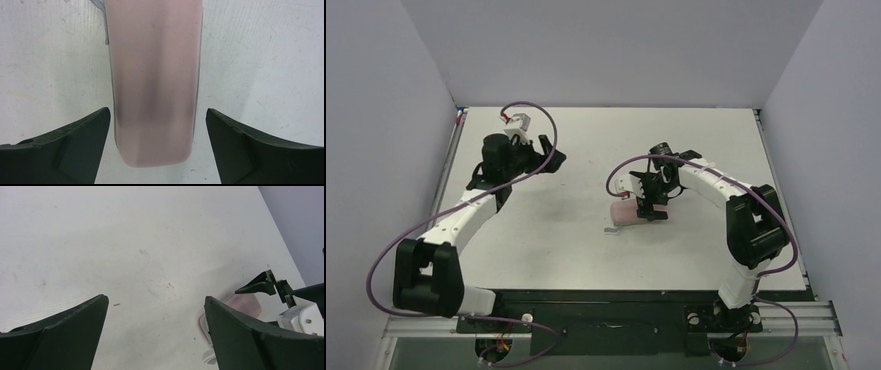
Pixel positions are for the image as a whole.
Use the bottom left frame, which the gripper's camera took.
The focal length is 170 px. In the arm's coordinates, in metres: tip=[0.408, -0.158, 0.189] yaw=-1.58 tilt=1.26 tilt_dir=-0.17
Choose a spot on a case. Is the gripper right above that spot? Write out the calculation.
Case: pixel (248, 304)
Spot straight below the gripper: (115, 318)
Error right in the image ≈ 0.348 m
Error up in the image ≈ 0.054 m
Image right, in the arm's axes = (cos(yaw), sin(yaw)) = (cos(-1.58), sin(-1.58)) = (-0.009, -1.000)
Image up, in the arm's axes = (-sin(yaw), cos(yaw)) = (1.000, -0.009)
Move = error right × image right + error up × image up = 0.348 × (-0.009, -1.000) + 0.054 × (1.000, -0.009) = (0.051, -0.348) m
Goal = tip + move = (0.408, -0.158) + (0.051, -0.348) = (0.459, -0.506) m
Distance to move = √(0.051² + (-0.348)²) = 0.352 m
Lined up (within 0.02 m)? 0.352 ≥ 0.02, so no
